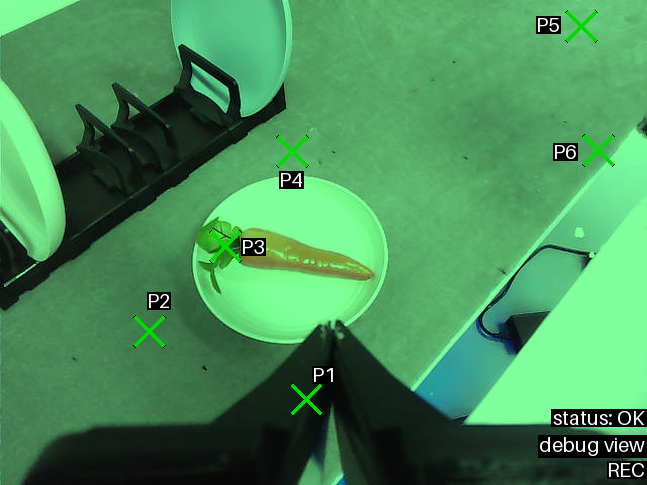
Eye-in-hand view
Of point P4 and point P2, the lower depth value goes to point P2.
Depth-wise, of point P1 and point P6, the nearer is point P1.
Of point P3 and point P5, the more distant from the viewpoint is point P5.
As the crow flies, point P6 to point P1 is 62 centimeters.
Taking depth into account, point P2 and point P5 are 76 centimeters apart.
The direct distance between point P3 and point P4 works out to 17 centimeters.
